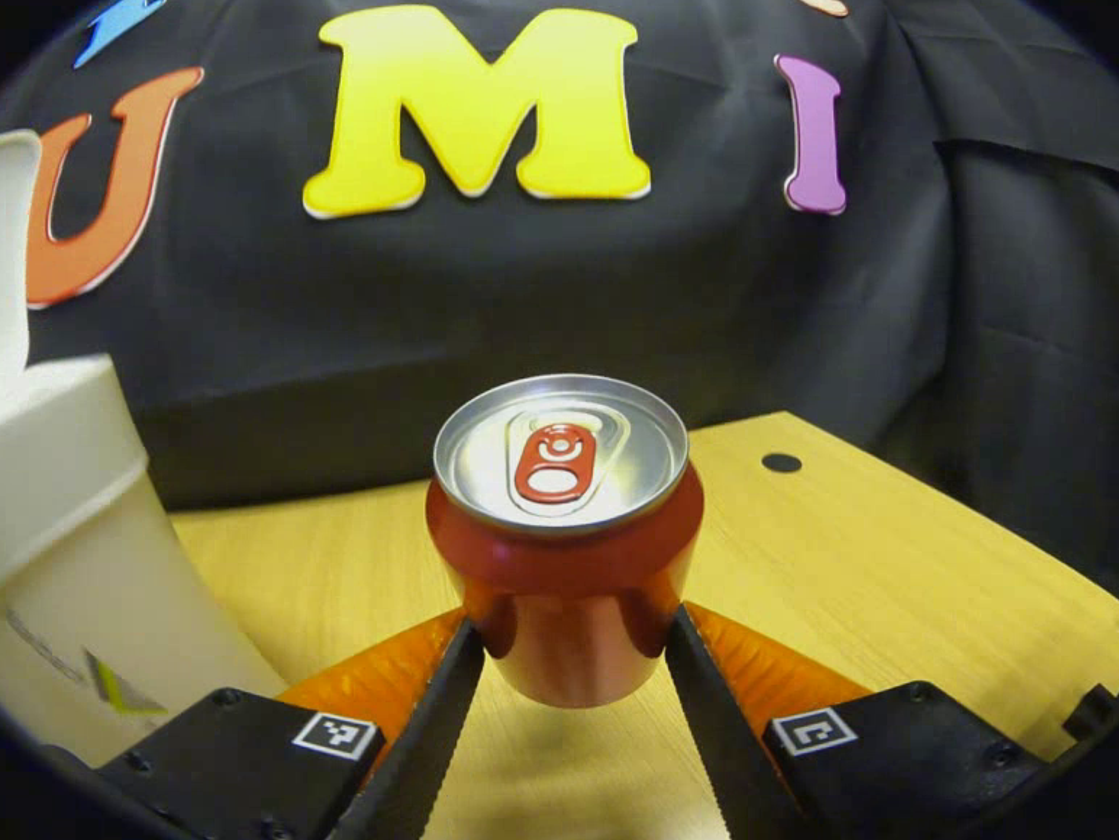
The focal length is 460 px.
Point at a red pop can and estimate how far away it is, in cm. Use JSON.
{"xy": [563, 496], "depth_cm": 8.0}
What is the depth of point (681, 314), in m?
0.510
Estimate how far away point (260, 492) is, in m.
0.432
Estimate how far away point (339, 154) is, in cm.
31.0
